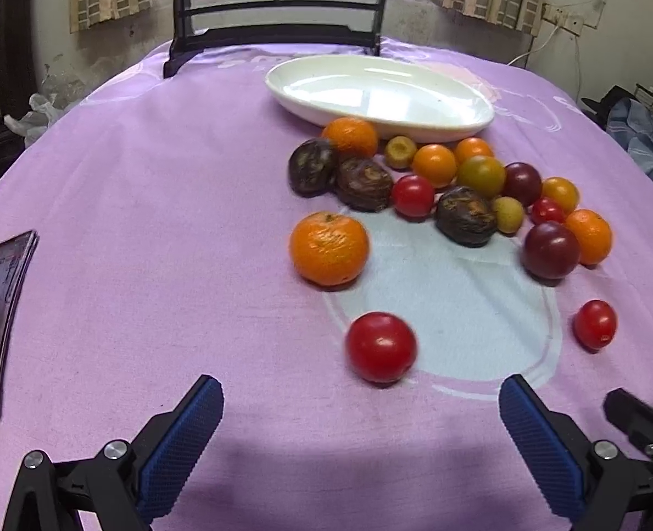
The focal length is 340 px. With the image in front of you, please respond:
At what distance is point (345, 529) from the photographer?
0.104 metres

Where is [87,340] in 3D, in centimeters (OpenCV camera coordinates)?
(-13.6, 3.9, 15.2)

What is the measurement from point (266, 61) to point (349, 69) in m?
0.140

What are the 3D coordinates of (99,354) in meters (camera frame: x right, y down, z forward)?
(-0.124, 0.045, 0.148)

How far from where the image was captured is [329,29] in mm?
474

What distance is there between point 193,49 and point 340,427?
627mm

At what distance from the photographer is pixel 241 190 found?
239 mm

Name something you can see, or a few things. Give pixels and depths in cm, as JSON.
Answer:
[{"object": "mandarin", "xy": [328, 248], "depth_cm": 16.7}, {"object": "white oval dish", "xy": [311, 104], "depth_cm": 26.1}, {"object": "red cherry tomato", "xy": [380, 347], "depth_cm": 13.5}, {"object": "dark plum", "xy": [551, 249], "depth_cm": 17.7}, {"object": "purple tablecloth", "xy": [91, 197], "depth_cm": 23.2}]

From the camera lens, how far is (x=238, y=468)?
0.120 meters

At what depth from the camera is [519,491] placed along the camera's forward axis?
10.8 centimetres

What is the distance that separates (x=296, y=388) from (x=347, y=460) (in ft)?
0.130

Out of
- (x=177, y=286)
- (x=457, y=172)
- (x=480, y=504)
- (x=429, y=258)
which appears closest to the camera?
(x=480, y=504)

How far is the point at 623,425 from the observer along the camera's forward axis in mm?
92

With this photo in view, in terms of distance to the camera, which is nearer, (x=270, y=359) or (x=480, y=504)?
(x=480, y=504)

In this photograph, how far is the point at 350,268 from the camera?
0.562ft

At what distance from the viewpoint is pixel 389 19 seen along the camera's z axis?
0.922 m

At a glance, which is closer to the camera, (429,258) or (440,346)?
(440,346)

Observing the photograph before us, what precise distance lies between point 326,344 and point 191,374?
0.068m
